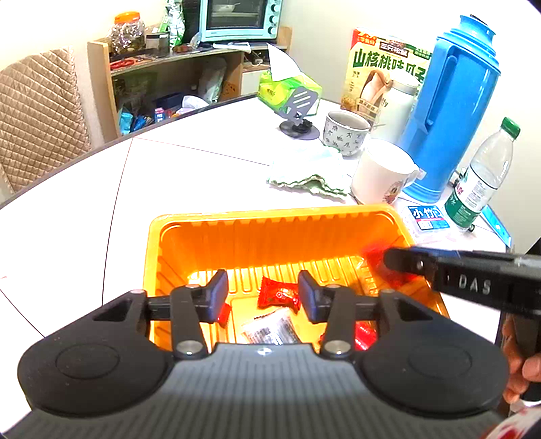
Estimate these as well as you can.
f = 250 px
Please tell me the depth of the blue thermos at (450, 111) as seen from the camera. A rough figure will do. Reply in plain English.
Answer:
The depth of the blue thermos at (450, 111) is 0.29 m.
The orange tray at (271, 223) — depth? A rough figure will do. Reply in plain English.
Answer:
The orange tray at (271, 223) sits 0.25 m from the camera.
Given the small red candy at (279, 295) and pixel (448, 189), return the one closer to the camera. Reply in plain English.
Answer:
Comparing the small red candy at (279, 295) with pixel (448, 189), the nearer to the camera is the small red candy at (279, 295).
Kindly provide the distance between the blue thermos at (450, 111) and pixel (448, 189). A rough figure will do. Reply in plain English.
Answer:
The blue thermos at (450, 111) and pixel (448, 189) sit about 0.22 m from each other.
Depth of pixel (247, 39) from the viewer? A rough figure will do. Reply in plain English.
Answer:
The distance between the camera and pixel (247, 39) comes out to 0.98 m.
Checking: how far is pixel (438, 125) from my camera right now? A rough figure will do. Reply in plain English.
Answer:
From where the picture was taken, pixel (438, 125) is about 0.31 m away.
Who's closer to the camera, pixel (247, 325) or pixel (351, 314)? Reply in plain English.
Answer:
Of pixel (247, 325) and pixel (351, 314), nearest the camera position is pixel (351, 314).
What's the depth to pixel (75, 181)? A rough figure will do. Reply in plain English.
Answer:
In this image, the depth of pixel (75, 181) is roughly 0.34 m.
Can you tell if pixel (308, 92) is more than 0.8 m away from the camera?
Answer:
no
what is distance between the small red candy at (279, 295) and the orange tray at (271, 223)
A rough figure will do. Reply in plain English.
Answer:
A string stretched from the small red candy at (279, 295) to the orange tray at (271, 223) would measure 0.07 m.
